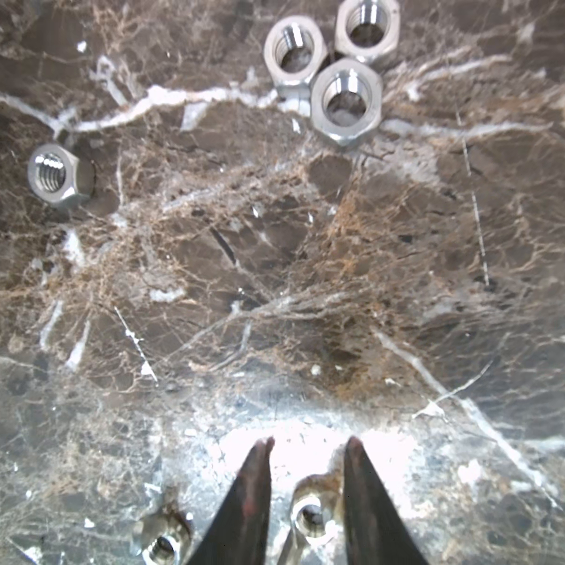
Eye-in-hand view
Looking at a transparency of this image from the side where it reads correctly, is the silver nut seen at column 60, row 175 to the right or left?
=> left
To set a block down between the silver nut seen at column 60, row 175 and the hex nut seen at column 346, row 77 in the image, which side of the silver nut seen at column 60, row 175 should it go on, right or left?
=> right
